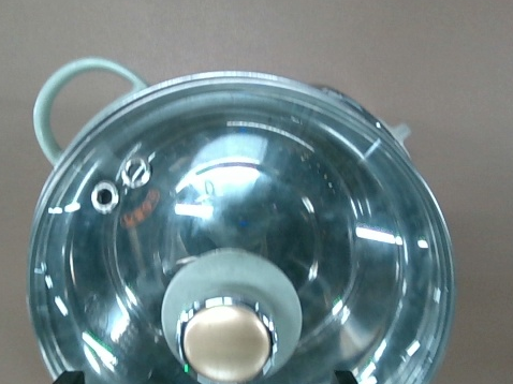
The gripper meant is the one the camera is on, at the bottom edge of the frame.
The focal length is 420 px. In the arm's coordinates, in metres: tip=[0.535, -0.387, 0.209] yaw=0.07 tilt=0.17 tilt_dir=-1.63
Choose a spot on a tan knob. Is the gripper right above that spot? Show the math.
Tan knob: at (228, 343)
Where the gripper would land: (212, 356)
Gap right in the picture ≈ 0.007 m
Gap up in the picture ≈ 0.005 m
Picture right, in the arm's axes = (cos(yaw), sin(yaw)) = (cos(0.07), sin(0.07)) = (0.998, 0.070)
Picture up, in the arm's axes = (-sin(yaw), cos(yaw)) = (-0.070, 0.998)
Move = gap right × picture right + gap up × picture up = 0.007 × (0.998, 0.070) + 0.005 × (-0.070, 0.998) = (0.007, 0.005) m
Target = tip + move = (0.535, -0.387) + (0.007, 0.005) = (0.542, -0.382) m
Distance to move = √(0.007² + 0.005²) = 0.009 m
Lined up (within 0.02 m)? 0.009 < 0.02, so yes
